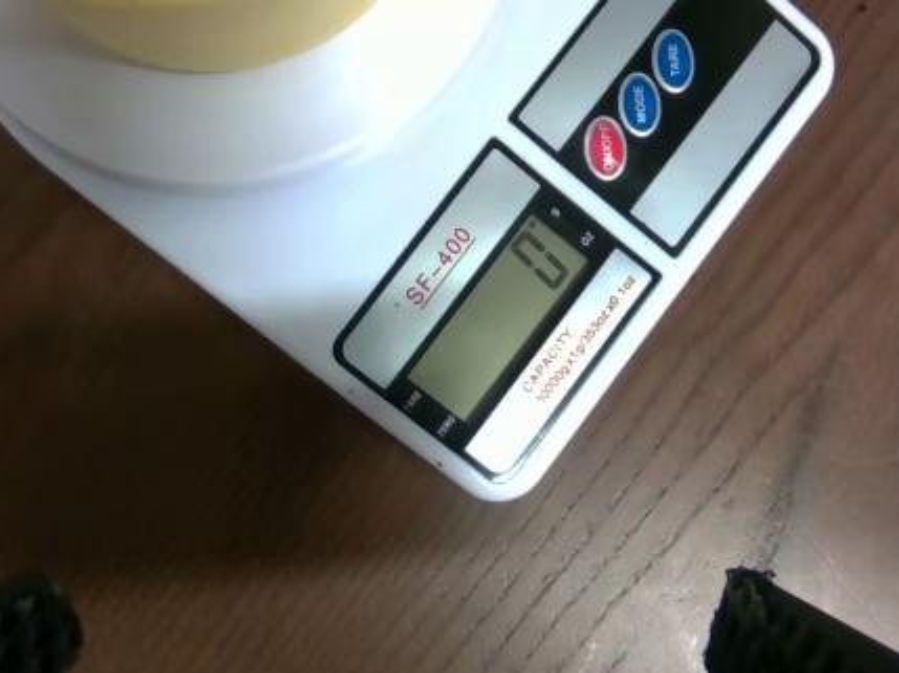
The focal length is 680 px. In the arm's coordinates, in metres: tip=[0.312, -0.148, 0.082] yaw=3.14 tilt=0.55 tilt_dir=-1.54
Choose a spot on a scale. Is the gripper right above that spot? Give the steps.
Scale: at (447, 196)
Spot straight below the gripper: (400, 533)
Error right in the picture ≈ 0.012 m
Error up in the picture ≈ 0.085 m
Picture right, in the arm's axes = (cos(yaw), sin(yaw)) = (cos(3.14), sin(3.14)) = (-1.000, 0.002)
Picture up, in the arm's axes = (-sin(yaw), cos(yaw)) = (-0.002, -1.000)
Move = error right * picture right + error up * picture up = 0.012 * (-1.000, 0.002) + 0.085 * (-0.002, -1.000) = (-0.012, -0.085) m
New position = tip + move = (0.312, -0.148) + (-0.012, -0.085) = (0.300, -0.233) m
Length of the move = sqrt((-0.012)^2 + (-0.085)^2) = 0.086 m
Lined up (within 0.02 m)? 0.086 >= 0.02, so no
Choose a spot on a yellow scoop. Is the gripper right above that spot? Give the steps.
Yellow scoop: at (191, 34)
Spot straight below the gripper: (400, 533)
Error right in the picture ≈ -0.037 m
Error up in the picture ≈ 0.098 m
Picture right, in the arm's axes = (cos(yaw), sin(yaw)) = (cos(3.14), sin(3.14)) = (-1.000, 0.002)
Picture up, in the arm's axes = (-sin(yaw), cos(yaw)) = (-0.002, -1.000)
Move = error right * picture right + error up * picture up = -0.037 * (-1.000, 0.002) + 0.098 * (-0.002, -1.000) = (0.037, -0.098) m
New position = tip + move = (0.312, -0.148) + (0.037, -0.098) = (0.349, -0.246) m
Length of the move = sqrt(0.037^2 + (-0.098)^2) = 0.105 m
Lined up (within 0.02 m)? 0.105 >= 0.02, so no
